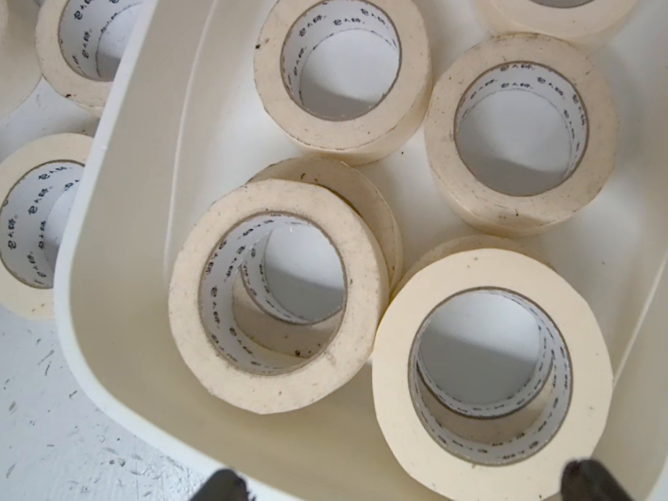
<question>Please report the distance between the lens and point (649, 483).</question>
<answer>Point (649, 483) sits about 212 millimeters away.</answer>
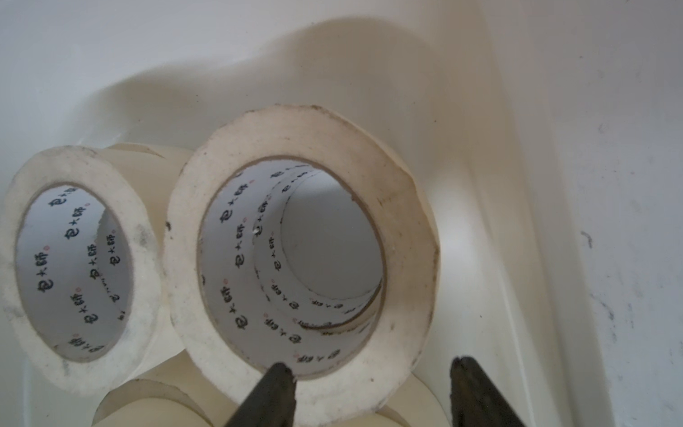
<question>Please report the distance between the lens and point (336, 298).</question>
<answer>Point (336, 298) sits about 184 millimeters away.</answer>
